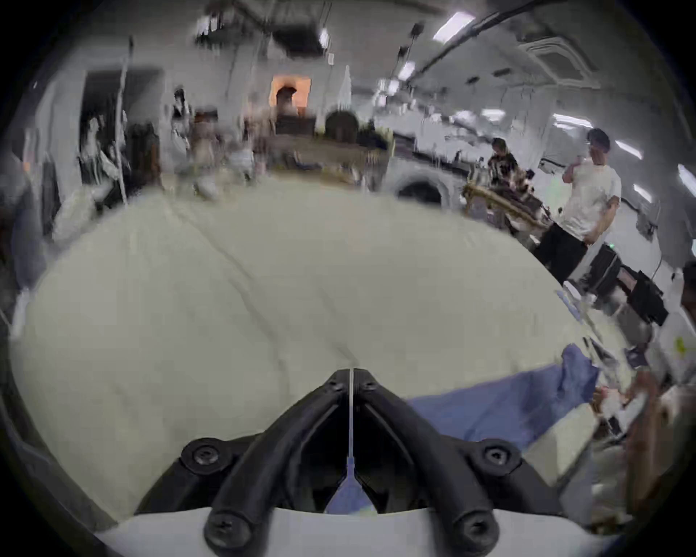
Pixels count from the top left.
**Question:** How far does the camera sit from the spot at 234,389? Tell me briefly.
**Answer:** About 17.1 cm.

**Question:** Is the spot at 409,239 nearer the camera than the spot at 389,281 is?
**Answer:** no

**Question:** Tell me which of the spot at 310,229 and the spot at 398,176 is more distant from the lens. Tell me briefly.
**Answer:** Probably the spot at 398,176.

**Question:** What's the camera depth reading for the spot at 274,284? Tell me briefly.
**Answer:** Estimated at 29.8 cm.

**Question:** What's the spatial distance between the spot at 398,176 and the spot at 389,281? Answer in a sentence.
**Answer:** My estimate is 112.1 cm.

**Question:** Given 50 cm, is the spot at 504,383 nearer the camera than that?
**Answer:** yes

